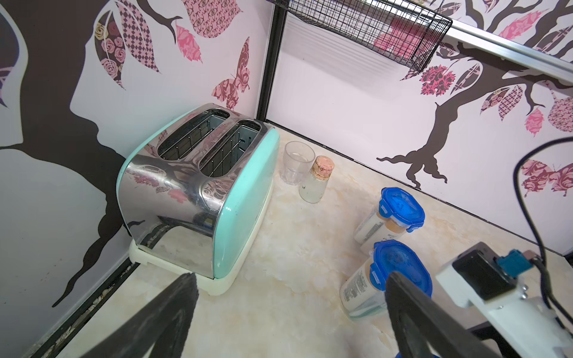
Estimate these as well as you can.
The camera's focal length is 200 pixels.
Q1. How far is the lid at x=400, y=208 from where the fingertips are (centimeters)? Roughly is fine.
A1. 36 cm

Q2. How far is it from the fingertips to the toaster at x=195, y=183 (centimeters)? Roughly is fine.
A2. 20 cm

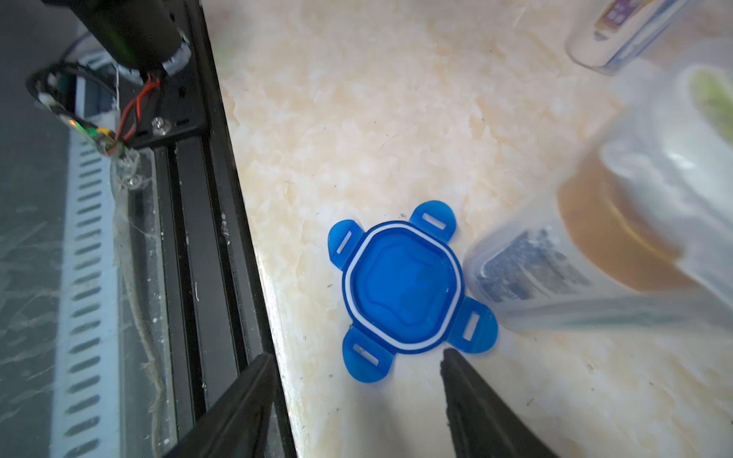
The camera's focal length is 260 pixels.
Q3. How far is the blue lid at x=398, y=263 from where the fingertips are (centimeters)? Roughly is fine.
A3. 11 cm

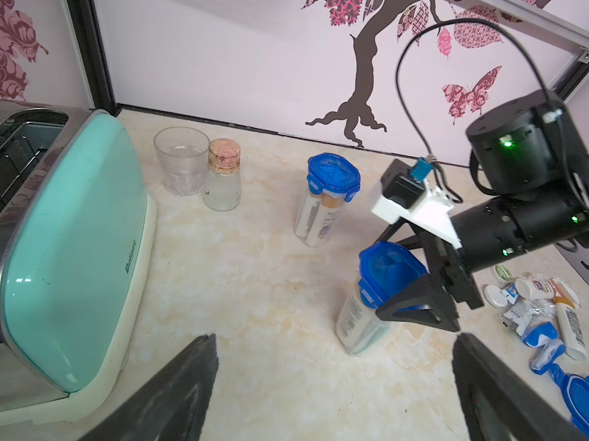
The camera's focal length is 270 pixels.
Q4. How far is the blue lid at x=332, y=174 from where the fingertips are (centimeters)? Roughly is fine.
A4. 34 cm

